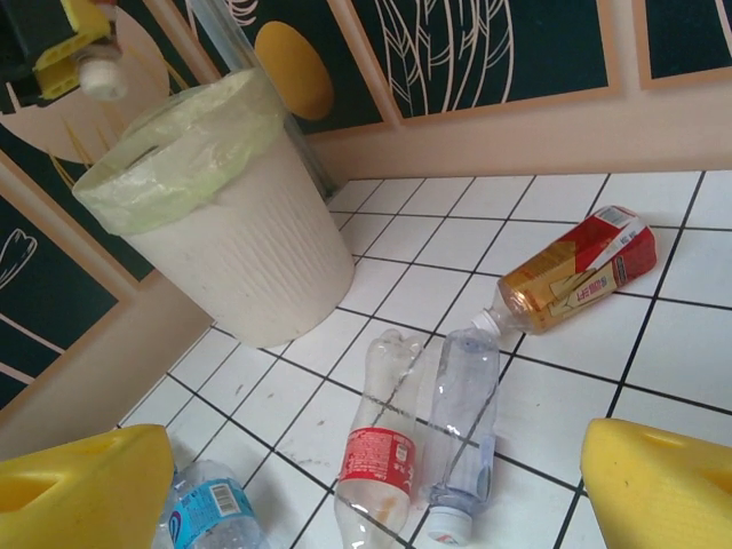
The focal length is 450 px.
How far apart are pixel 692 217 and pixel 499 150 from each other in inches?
10.75

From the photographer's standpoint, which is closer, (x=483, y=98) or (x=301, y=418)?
(x=301, y=418)

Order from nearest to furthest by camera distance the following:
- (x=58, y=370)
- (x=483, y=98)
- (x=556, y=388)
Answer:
(x=556, y=388) < (x=483, y=98) < (x=58, y=370)

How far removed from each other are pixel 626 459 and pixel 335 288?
1.846 ft

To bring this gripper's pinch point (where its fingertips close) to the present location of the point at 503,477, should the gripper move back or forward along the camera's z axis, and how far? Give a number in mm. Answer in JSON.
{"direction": "forward", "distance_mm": 277}

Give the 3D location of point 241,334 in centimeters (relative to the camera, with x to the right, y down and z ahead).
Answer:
(-17.4, 7.7, 63.4)

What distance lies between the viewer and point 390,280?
24.70 inches

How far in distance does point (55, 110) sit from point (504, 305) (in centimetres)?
67.1

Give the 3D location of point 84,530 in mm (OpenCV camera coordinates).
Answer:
(-42, 38, 67)

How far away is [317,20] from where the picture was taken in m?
0.679

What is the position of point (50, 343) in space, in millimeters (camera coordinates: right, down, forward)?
(-471, 96, 670)

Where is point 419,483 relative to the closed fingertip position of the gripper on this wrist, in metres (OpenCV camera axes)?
(0.046, 0.147, 0.307)

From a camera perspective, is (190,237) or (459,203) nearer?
(190,237)

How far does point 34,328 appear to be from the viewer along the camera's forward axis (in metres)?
0.653

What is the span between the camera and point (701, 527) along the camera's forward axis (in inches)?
2.41

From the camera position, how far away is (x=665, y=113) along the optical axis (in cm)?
49.8

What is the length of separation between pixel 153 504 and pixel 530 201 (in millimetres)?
606

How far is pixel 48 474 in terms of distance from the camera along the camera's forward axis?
0.229 ft

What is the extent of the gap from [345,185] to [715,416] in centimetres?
71.7

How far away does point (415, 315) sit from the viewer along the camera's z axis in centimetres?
55.6

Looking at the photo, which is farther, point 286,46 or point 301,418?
point 286,46

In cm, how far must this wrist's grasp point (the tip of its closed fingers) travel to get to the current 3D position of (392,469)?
29.8

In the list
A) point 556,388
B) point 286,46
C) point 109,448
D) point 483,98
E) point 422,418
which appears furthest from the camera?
point 286,46

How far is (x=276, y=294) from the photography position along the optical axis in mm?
577

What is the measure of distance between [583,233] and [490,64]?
10.91 inches

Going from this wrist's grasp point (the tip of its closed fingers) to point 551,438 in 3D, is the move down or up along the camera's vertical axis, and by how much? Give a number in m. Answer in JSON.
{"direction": "down", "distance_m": 0.099}

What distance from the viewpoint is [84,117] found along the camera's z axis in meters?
0.667
